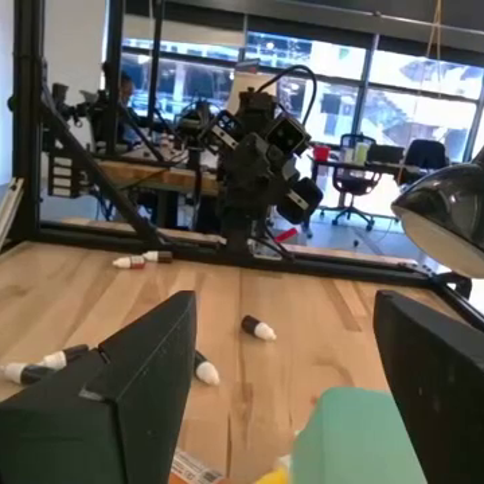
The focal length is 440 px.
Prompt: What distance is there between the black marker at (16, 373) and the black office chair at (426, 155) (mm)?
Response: 4602 mm

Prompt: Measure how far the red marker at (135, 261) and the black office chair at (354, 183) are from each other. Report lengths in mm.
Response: 4140 mm

